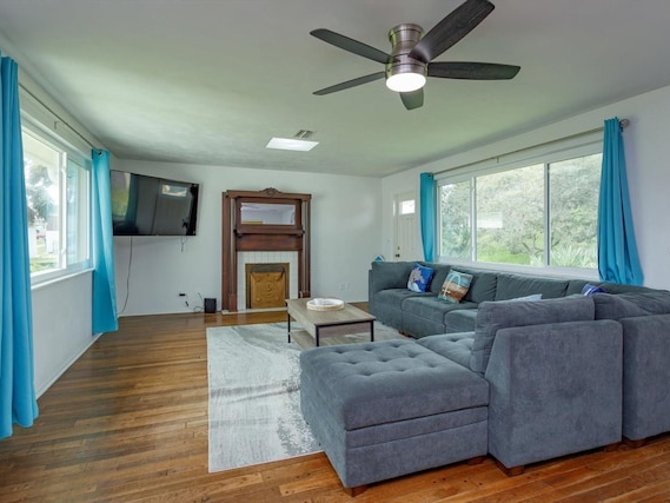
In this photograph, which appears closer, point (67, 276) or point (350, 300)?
point (67, 276)

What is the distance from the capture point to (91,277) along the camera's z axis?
14.3 ft

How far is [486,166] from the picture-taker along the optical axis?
4755mm

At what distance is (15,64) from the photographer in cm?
222

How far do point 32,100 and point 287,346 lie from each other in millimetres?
3068

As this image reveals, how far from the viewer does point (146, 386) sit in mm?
3041

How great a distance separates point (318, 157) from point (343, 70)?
288 centimetres

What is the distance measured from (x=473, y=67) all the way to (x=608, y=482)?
7.44ft

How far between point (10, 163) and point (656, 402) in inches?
156

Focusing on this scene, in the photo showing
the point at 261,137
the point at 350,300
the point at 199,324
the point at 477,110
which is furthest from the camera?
the point at 350,300

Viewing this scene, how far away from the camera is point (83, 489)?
5.95ft

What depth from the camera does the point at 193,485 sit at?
1837mm

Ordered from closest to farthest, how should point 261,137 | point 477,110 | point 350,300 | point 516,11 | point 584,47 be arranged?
point 516,11, point 584,47, point 477,110, point 261,137, point 350,300

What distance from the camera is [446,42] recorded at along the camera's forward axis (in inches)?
71.3

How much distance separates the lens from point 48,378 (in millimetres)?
3088

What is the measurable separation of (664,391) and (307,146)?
416 cm

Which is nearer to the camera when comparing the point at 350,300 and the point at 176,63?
the point at 176,63

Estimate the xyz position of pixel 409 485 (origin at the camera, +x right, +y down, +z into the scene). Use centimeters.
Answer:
(37, 115, 184)

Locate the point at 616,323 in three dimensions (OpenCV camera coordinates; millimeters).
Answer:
(1573, 402, 2080)

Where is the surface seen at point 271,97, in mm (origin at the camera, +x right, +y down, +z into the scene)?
(-532, -1291, 3120)

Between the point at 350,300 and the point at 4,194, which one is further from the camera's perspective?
the point at 350,300

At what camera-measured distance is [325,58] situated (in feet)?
7.97

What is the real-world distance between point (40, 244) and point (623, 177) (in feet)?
16.5
